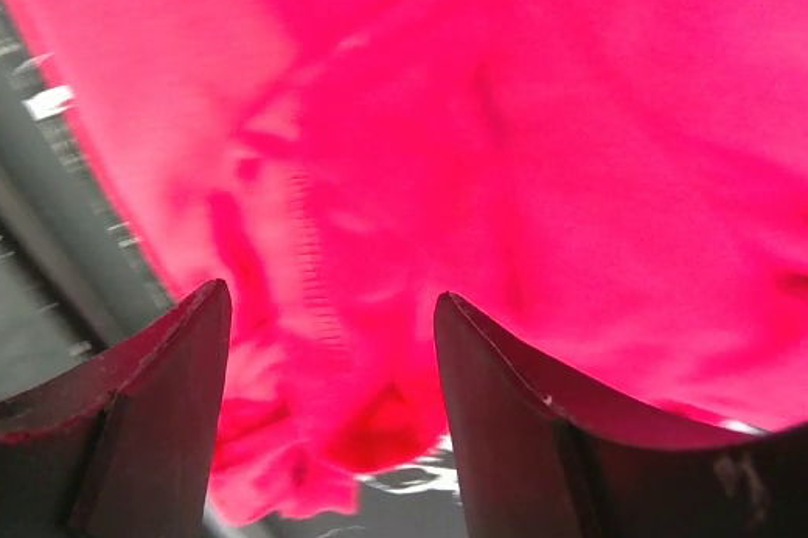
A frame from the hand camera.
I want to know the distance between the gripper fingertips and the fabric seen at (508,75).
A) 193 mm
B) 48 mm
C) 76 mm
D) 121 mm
C) 76 mm
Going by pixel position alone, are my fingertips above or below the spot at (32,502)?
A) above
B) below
A) above
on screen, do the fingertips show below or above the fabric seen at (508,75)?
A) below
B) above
A) below
